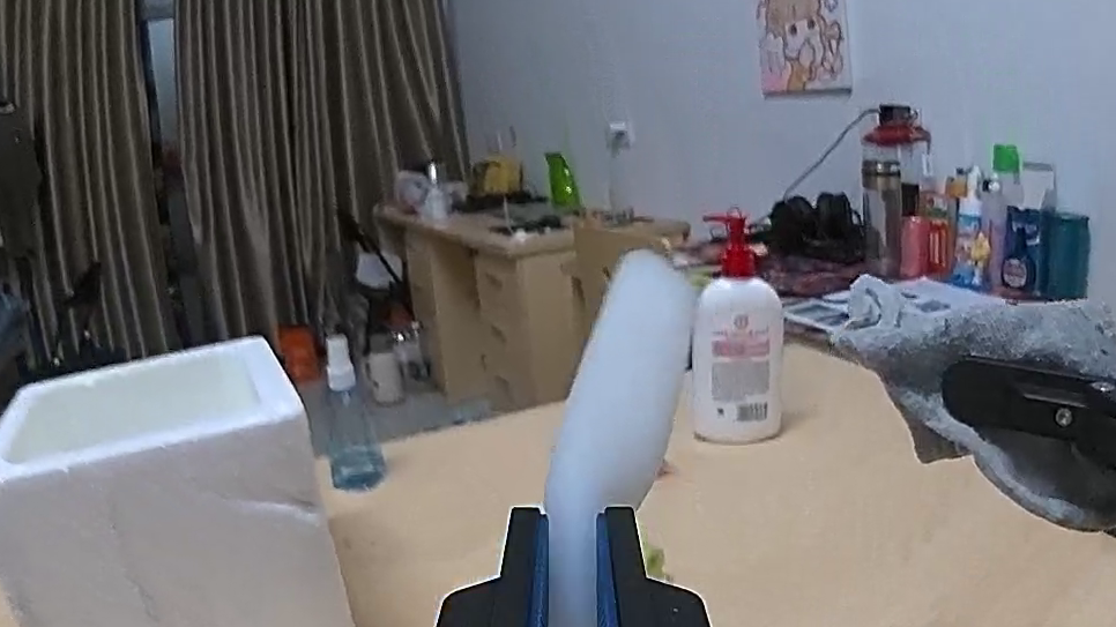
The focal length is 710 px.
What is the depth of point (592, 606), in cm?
11.5
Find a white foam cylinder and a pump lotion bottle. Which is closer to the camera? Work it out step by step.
White foam cylinder: at (630, 377), depth: about 14.5 cm
Pump lotion bottle: at (738, 329), depth: about 58.3 cm
Compare the depths: 14.5 < 58.3
Answer: white foam cylinder
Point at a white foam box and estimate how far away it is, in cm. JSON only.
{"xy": [148, 512], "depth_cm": 27.6}
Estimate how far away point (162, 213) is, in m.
3.28
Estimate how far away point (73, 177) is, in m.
2.87
